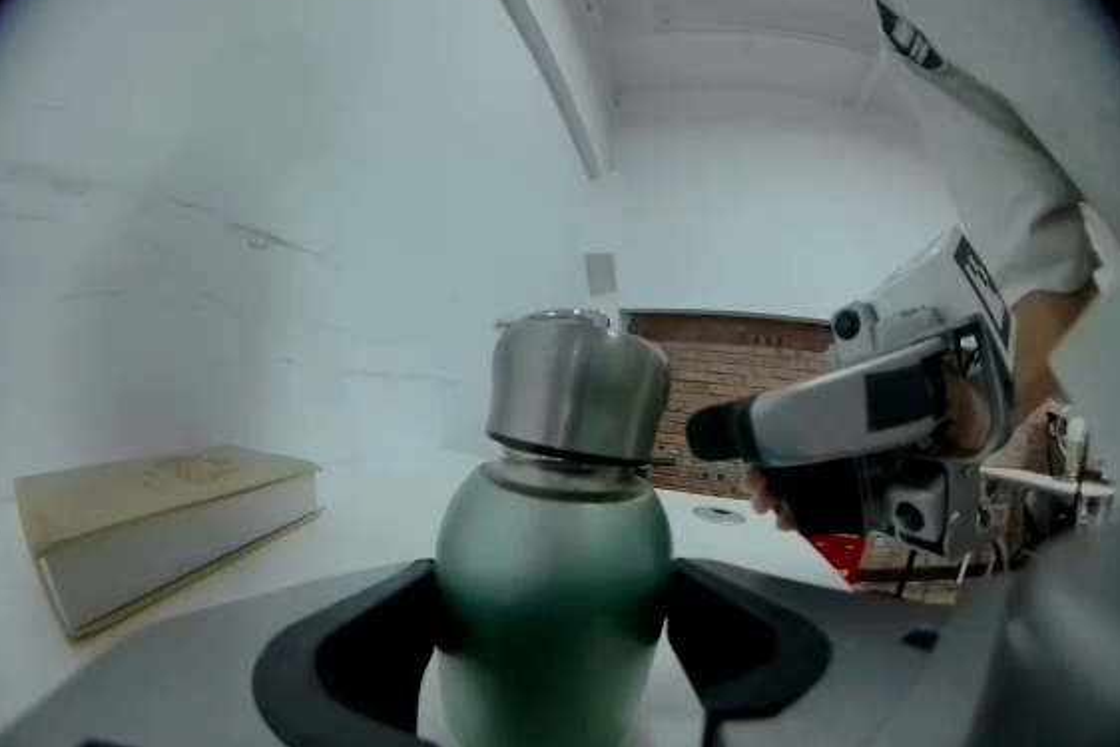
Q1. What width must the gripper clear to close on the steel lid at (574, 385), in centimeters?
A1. 5.9 cm

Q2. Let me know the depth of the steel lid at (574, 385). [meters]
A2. 0.084 m

